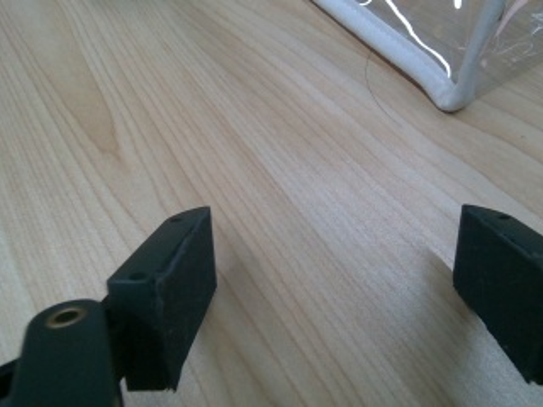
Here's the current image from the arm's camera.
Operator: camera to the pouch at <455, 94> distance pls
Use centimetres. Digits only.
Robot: 12.6
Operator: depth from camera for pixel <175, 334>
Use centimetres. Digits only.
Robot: 6.7
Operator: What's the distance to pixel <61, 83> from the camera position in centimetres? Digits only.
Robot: 15.3
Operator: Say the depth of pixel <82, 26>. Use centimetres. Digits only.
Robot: 17.2
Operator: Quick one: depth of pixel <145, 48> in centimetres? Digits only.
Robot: 16.1
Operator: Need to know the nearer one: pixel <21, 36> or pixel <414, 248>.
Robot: pixel <414, 248>
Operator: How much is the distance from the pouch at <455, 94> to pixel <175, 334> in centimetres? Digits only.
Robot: 11.9
